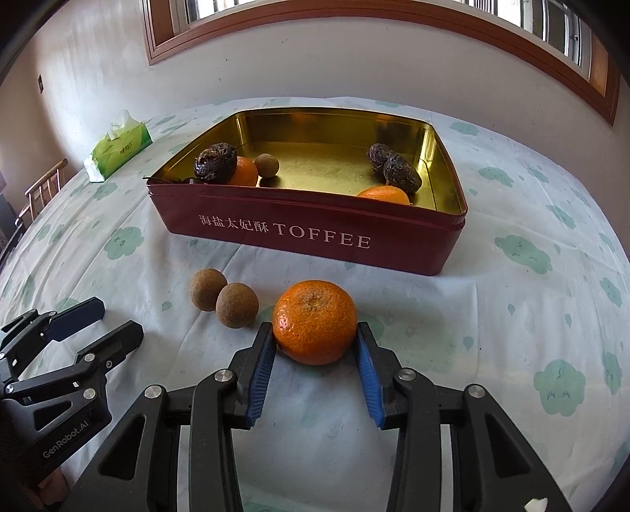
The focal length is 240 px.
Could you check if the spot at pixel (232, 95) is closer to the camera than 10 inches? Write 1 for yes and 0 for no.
0
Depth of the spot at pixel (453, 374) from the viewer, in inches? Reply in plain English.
The range from the camera to the spot at pixel (453, 374) is 4.3 inches.
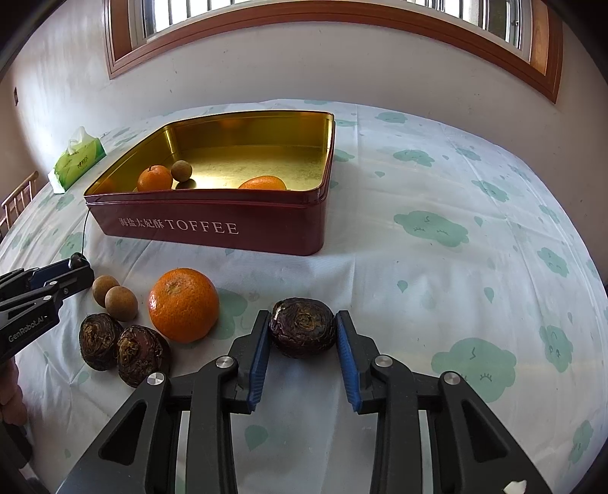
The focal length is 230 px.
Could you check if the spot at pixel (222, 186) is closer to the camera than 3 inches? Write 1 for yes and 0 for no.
0
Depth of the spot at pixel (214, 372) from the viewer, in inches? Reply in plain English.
The range from the camera to the spot at pixel (214, 372) is 2.8 inches.
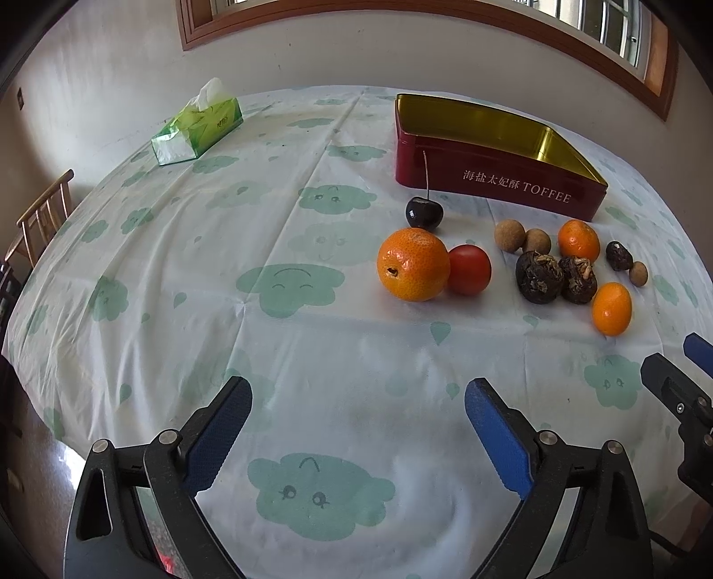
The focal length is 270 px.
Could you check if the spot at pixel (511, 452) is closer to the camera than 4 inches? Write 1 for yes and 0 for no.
1
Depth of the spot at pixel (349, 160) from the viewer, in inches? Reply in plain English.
The range from the camera to the spot at pixel (349, 160) is 10.3 inches.
